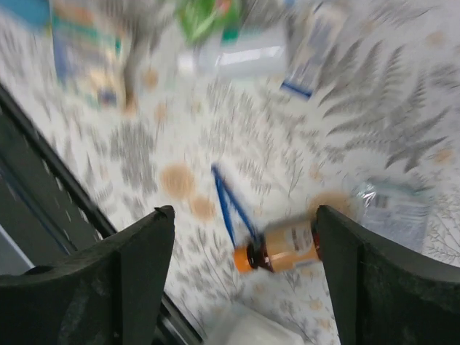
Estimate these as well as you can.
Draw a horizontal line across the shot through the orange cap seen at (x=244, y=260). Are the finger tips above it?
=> Yes.
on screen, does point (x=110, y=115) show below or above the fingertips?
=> Point (x=110, y=115) appears above the fingertips in the picture.
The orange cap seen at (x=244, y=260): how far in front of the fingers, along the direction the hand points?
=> About 6.1 cm along the axis.
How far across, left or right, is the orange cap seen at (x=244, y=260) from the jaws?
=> I'd say 0.2 cm to the left.
